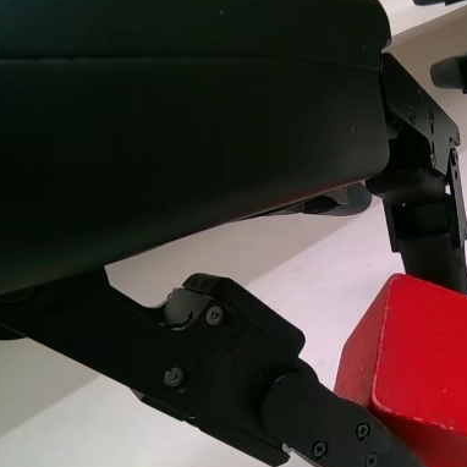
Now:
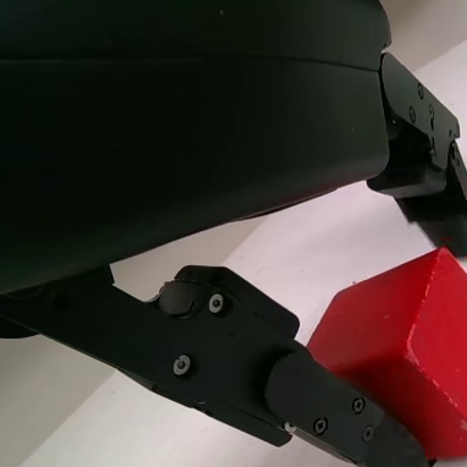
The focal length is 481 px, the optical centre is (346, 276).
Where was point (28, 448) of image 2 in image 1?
[62, 393]
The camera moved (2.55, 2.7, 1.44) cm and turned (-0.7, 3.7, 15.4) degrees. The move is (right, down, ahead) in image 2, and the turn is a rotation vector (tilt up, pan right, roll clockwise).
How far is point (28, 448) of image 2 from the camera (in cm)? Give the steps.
In image 1: (62, 393)
Lens distortion: small
Without the rotation = (62, 393) rotated by (0.7, -3.7, -15.4) degrees = (63, 469)
Parallax in x = 63 - 28 = 35 px
Pixels from centre = 63 - 346 = -283 px
Depth = (focal length * move right - pixels from centre * move ahead) / parallax = (481 * 2.55 - (-283) * 1.44) / 35 = (1226.55 - (-407.52)) / 35 = 1634.07 / 35 = 46.7 cm
